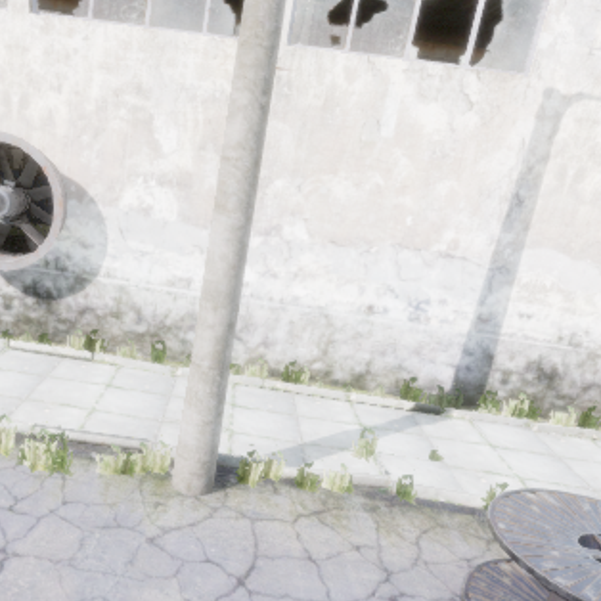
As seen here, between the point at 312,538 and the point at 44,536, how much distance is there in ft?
8.97

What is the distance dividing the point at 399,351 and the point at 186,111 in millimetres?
5455

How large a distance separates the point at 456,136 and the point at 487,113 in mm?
532

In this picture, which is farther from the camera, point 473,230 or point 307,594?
point 473,230

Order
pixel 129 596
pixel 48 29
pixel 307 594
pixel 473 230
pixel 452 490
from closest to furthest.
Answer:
pixel 129 596, pixel 307 594, pixel 452 490, pixel 48 29, pixel 473 230

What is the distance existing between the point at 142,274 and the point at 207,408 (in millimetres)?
4859

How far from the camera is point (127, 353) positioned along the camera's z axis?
10.5 m

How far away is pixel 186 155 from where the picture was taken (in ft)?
33.7

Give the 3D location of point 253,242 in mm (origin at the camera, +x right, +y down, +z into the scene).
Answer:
(-879, -953, 10667)

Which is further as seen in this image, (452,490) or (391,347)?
(391,347)

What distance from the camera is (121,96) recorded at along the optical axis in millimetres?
9990

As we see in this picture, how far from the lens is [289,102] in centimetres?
1028

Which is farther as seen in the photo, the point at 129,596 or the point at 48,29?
the point at 48,29

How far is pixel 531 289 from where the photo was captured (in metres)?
11.3

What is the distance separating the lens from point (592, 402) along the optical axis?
11.8 metres

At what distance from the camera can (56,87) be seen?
9.85 metres

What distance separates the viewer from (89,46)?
32.1 feet

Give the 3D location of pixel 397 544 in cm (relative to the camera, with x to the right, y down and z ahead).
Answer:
(98, 261, 657)

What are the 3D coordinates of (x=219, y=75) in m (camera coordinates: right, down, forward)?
(-1.38, -3.52, 10.08)

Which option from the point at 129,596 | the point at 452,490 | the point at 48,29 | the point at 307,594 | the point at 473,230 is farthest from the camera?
the point at 473,230

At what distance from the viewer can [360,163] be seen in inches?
417

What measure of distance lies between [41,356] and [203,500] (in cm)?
491

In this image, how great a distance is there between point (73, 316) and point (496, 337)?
745 cm
